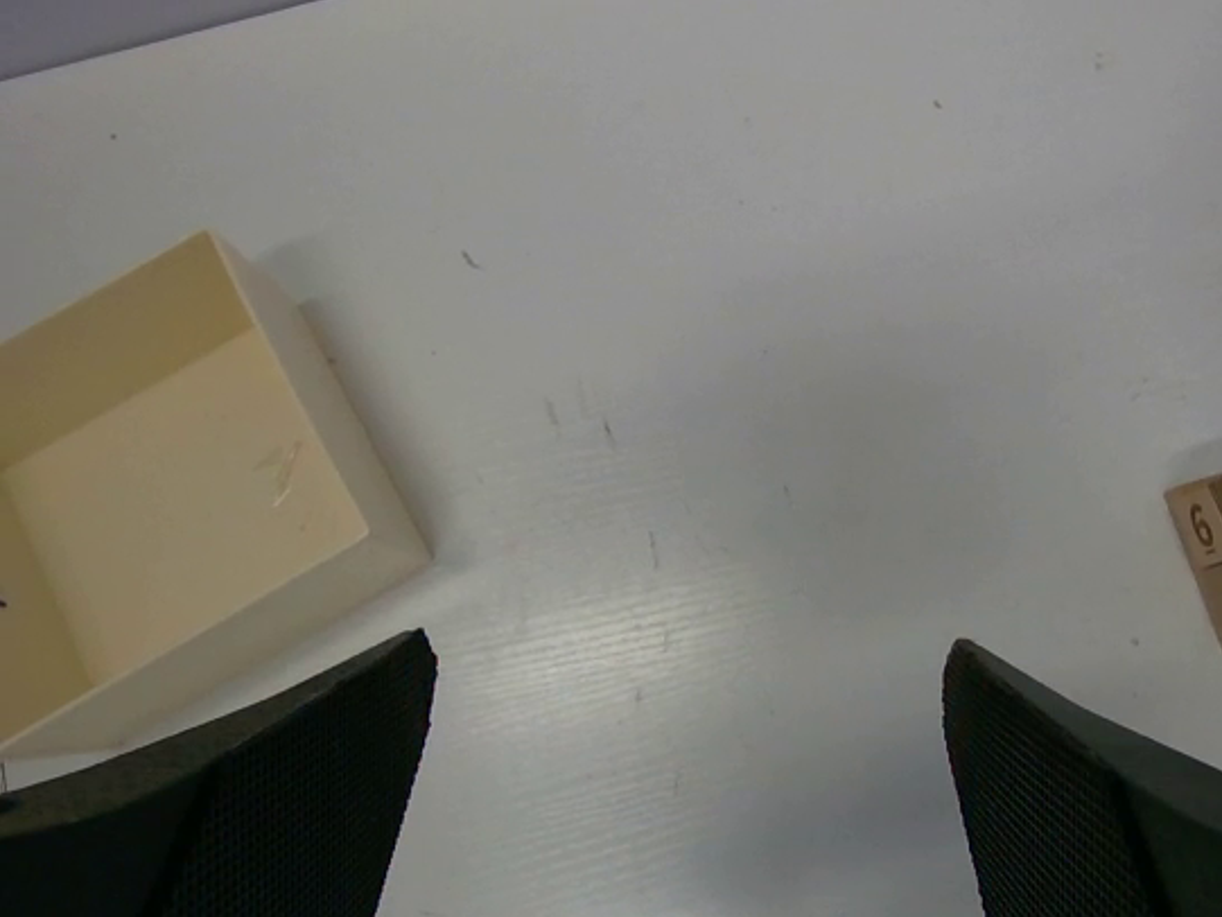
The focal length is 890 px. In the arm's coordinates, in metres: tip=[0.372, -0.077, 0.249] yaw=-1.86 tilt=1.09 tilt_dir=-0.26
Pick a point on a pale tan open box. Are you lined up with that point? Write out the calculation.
Pale tan open box: at (168, 479)
Going straight down, the gripper lands at: (732, 697)
Gap right in the image ~ -0.263 m
Gap up in the image ~ 0.095 m
Image right, in the arm's axes = (cos(yaw), sin(yaw)) = (cos(-1.86), sin(-1.86)) = (-0.285, -0.958)
Image up, in the arm's axes = (-sin(yaw), cos(yaw)) = (0.958, -0.285)
Move = gap right * image right + gap up * image up = -0.263 * (-0.285, -0.958) + 0.095 * (0.958, -0.285) = (0.166, 0.225) m
Target = tip + move = (0.372, -0.077) + (0.166, 0.225) = (0.538, 0.148) m
Distance to move = sqrt(0.166**2 + 0.225**2) = 0.280 m
Lined up (within 0.02 m)? 0.280 >= 0.02, so no
